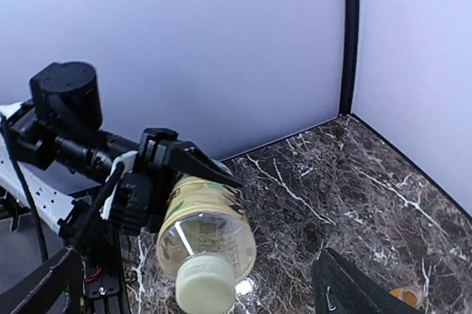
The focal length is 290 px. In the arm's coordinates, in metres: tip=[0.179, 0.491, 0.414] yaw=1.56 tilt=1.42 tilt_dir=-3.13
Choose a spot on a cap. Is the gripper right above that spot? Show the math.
Cap: pixel (207, 278)
Spot straight below the gripper: (213, 307)
Gap right in the image ≈ -0.001 m
Gap up in the image ≈ 0.011 m
Image right, in the arm's axes = (cos(yaw), sin(yaw)) = (cos(1.56), sin(1.56)) = (0.011, 1.000)
Image up, in the arm's axes = (-sin(yaw), cos(yaw)) = (-1.000, 0.011)
Move = gap right · image right + gap up · image up = -0.001 · (0.011, 1.000) + 0.011 · (-1.000, 0.011) = (-0.011, -0.001) m
New position = tip + move = (0.179, 0.491) + (-0.011, -0.001) = (0.168, 0.490) m
Distance to move = √((-0.011)² + (-0.001)²) = 0.011 m
Lined up (within 0.02 m)? 0.011 < 0.02, so yes
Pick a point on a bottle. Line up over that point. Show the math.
Bottle: pixel (207, 246)
Spot straight below the gripper: (213, 307)
Gap right in the image ≈ -0.003 m
Gap up in the image ≈ 0.038 m
Image right, in the arm's axes = (cos(yaw), sin(yaw)) = (cos(1.56), sin(1.56)) = (0.011, 1.000)
Image up, in the arm's axes = (-sin(yaw), cos(yaw)) = (-1.000, 0.011)
Move = gap right · image right + gap up · image up = -0.003 · (0.011, 1.000) + 0.038 · (-1.000, 0.011) = (-0.038, -0.003) m
New position = tip + move = (0.179, 0.491) + (-0.038, -0.003) = (0.141, 0.488) m
Distance to move = √((-0.038)² + (-0.003)²) = 0.038 m
Lined up already (within 0.02 m)? 0.038 ≥ 0.02, so no
